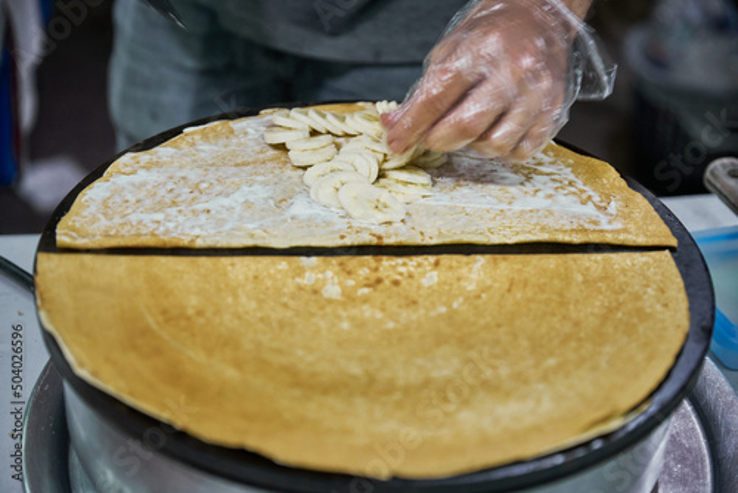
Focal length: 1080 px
Compute the depth of the pile of banana slice located at (353,161) in camera coordinates. [inches] Answer in JSON.
Answer:
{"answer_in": 26.9}
Before I go further, how long is the large crepe located at (374,349), in inches? Answer in JSON.
Answer:
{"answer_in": 12.7}
how long the banana slice located at (371,202) in real life
[inches] Answer in JSON.
Answer:
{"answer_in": 1.7}
Checking: how far is the banana slice located at (371,202) from my camera right now, in inches? Answer in JSON.
Answer:
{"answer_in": 26.0}
Give the 3D distance separating the large crepe located at (374,349) and the pile of banana slice located at (353,161). [inches] Answer in JSON.
Answer:
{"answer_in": 6.3}
From the camera, how far is the large crepe located at (374,349), in inches? Answer in JSON.
Answer:
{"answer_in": 22.3}
